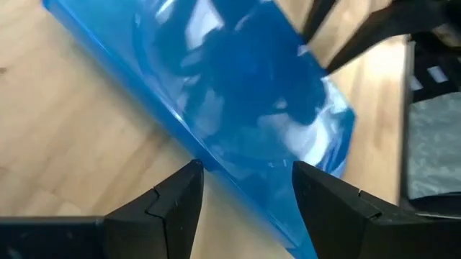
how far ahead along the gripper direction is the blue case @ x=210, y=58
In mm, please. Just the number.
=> 55
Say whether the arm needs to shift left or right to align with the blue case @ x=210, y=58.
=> left
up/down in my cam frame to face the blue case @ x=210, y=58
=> up
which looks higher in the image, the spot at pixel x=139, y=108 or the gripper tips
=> the spot at pixel x=139, y=108
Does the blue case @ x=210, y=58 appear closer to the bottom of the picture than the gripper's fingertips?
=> no
